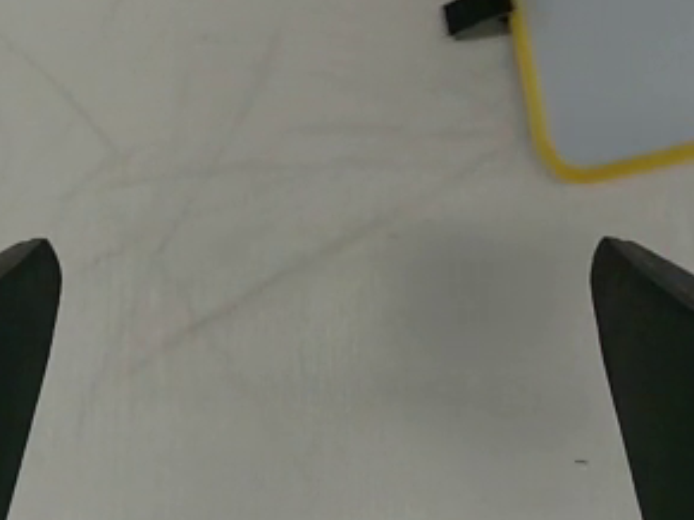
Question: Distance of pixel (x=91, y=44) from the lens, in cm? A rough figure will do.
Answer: 40 cm

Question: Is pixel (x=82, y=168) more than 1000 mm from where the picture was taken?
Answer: no

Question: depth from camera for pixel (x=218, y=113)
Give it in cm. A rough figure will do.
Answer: 39 cm

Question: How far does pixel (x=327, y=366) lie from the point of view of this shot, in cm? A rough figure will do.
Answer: 38 cm

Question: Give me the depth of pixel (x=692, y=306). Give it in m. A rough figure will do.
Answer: 0.12 m

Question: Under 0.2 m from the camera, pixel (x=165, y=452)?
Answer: no

